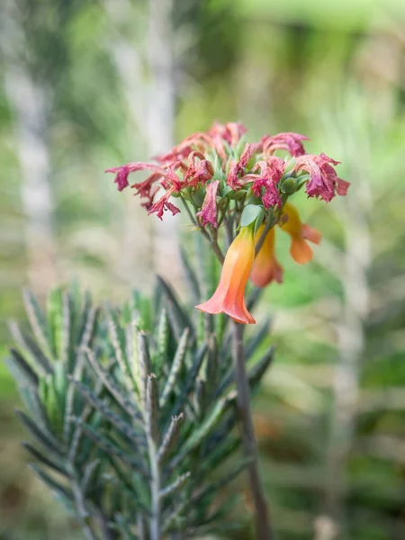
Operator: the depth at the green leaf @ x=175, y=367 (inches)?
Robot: 11.3 in
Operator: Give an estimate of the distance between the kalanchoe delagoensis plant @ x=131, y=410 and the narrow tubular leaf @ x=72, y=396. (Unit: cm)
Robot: 2.7 cm
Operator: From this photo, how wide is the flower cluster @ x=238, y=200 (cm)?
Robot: 7.2 cm
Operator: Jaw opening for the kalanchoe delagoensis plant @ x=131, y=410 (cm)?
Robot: 10.0 cm
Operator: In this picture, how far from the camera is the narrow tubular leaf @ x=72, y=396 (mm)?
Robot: 310 mm
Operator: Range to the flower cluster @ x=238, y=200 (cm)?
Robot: 27.7 cm
